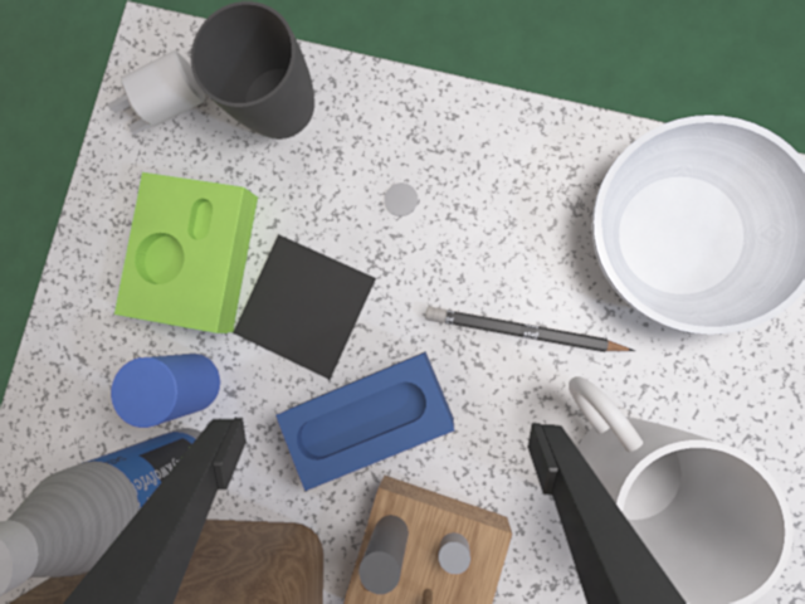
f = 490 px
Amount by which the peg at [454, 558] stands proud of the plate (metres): 0.015
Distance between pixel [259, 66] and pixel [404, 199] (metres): 0.152
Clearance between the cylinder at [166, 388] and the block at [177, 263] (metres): 0.020
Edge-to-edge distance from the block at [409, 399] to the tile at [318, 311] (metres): 0.007
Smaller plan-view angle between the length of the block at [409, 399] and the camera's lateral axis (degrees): 23
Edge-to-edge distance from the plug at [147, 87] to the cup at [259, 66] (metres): 0.027
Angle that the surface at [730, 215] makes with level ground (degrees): 0
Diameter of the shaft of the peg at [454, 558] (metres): 0.020
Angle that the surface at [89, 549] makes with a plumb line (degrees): 24
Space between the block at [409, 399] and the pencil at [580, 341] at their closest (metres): 0.022
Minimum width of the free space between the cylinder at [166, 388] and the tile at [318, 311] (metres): 0.027
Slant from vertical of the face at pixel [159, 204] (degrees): 90
